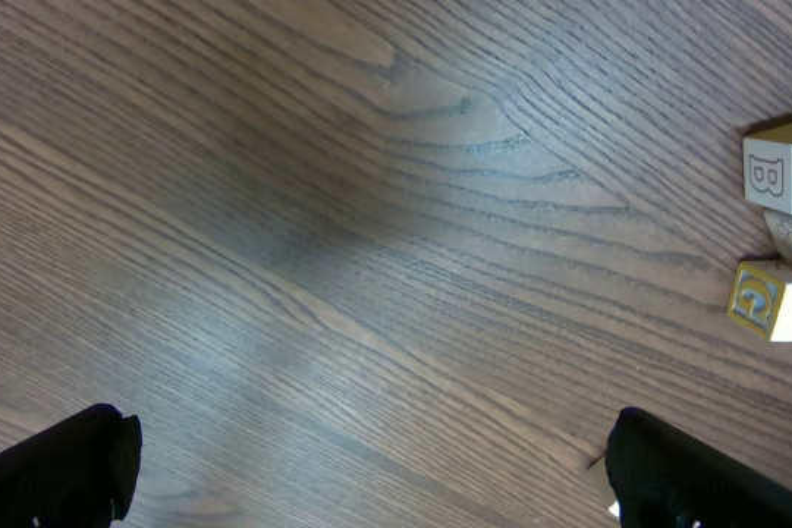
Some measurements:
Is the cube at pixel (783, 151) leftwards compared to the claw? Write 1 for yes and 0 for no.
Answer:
0
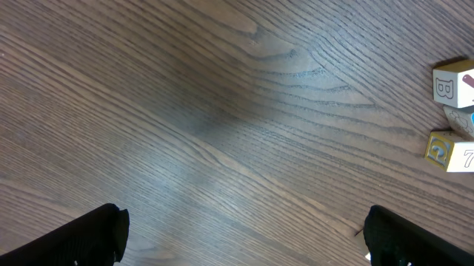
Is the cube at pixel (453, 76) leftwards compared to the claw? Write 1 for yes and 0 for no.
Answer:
0
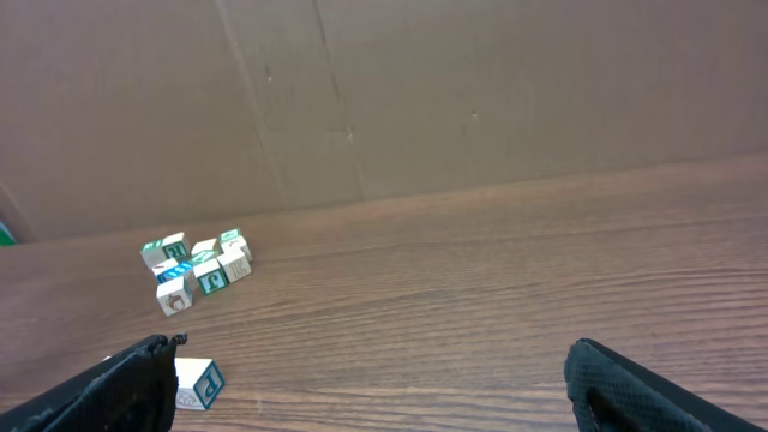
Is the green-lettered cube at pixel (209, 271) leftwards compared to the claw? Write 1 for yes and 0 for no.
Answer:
1
